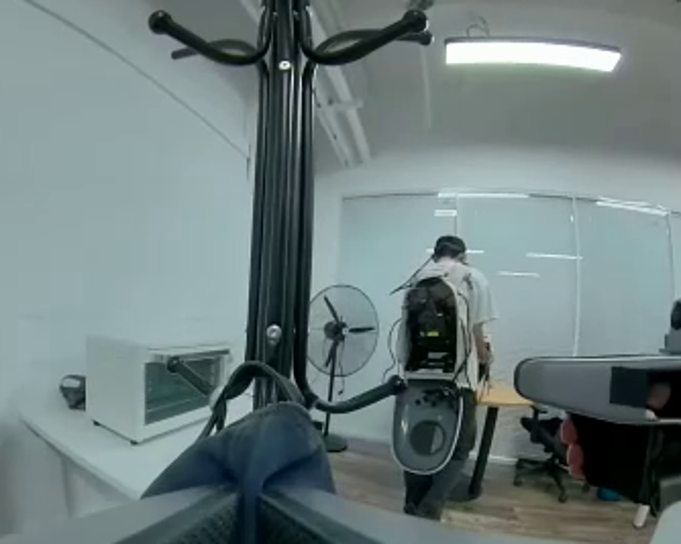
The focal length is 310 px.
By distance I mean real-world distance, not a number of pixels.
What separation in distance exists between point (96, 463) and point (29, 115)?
43.68 inches

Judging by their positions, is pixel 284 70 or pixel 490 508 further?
pixel 490 508

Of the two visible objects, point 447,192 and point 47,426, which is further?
point 447,192

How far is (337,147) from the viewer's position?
3094 millimetres

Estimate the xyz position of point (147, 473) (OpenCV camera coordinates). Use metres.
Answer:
(-0.393, 0.430, 0.477)

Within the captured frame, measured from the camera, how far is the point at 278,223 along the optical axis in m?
0.256

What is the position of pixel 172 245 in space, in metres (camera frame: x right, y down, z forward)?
(-0.785, -0.154, 1.341)

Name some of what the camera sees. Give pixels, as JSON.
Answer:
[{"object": "dark blue cloth", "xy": [253, 453]}]

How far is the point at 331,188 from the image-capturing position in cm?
345.6

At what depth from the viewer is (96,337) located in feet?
2.165

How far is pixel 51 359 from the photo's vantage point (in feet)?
2.283

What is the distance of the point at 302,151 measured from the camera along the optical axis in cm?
28.5

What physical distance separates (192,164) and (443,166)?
8.373ft

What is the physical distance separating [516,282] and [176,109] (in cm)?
301.5

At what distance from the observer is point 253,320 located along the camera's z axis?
260mm

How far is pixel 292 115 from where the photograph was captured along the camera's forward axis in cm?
27.5

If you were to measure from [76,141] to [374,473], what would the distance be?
2879 millimetres

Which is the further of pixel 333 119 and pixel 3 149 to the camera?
pixel 333 119
